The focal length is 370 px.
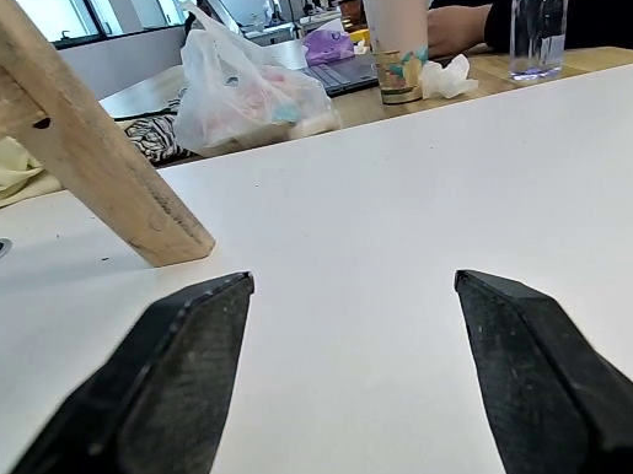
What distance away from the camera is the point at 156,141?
0.532 m

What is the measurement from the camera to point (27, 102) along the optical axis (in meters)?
0.179

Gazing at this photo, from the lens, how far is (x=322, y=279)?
7.65 inches

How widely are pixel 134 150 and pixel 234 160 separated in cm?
20.4

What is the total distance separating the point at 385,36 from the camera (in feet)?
1.593

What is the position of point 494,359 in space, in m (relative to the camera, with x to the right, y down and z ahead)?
(0.037, 0.026, 0.074)

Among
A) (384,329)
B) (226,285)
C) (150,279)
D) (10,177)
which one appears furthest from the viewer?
(10,177)

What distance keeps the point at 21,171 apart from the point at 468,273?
0.499 m

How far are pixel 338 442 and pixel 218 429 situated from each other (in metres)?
0.054

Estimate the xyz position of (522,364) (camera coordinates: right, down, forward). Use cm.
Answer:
(3.6, 2.2, 6.1)

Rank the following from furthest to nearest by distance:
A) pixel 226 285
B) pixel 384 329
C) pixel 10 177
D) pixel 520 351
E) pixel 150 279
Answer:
pixel 10 177, pixel 150 279, pixel 384 329, pixel 226 285, pixel 520 351

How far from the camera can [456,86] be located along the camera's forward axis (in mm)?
486

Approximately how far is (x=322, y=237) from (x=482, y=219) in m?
0.094

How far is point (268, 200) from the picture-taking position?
0.299 meters

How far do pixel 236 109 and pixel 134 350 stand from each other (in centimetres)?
41.1

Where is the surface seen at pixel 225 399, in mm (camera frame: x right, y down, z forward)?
(-20, 37, 83)

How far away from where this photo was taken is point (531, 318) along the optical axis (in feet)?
0.205

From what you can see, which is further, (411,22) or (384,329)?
(411,22)

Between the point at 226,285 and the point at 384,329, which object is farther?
the point at 384,329

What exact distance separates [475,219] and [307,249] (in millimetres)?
99

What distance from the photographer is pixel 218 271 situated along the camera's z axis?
0.225 meters

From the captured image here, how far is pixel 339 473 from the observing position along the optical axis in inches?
4.20

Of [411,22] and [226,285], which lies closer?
[226,285]
